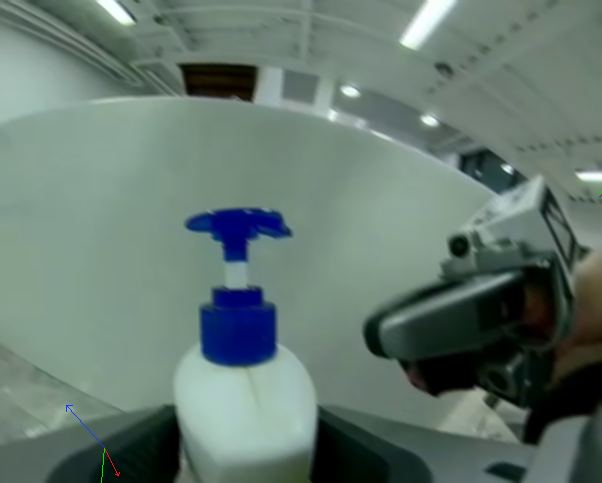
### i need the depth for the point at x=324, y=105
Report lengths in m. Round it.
3.25 m.

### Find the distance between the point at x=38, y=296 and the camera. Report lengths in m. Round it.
0.26 m.

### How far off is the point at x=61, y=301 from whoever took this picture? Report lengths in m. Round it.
0.28 m.

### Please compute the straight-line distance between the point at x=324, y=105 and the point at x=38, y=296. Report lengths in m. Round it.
3.73 m.

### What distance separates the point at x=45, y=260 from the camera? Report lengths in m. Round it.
0.27 m.

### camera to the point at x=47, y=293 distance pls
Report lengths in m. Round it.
0.27 m.

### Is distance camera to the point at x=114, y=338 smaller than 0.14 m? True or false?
False.

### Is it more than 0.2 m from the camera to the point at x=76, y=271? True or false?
True.

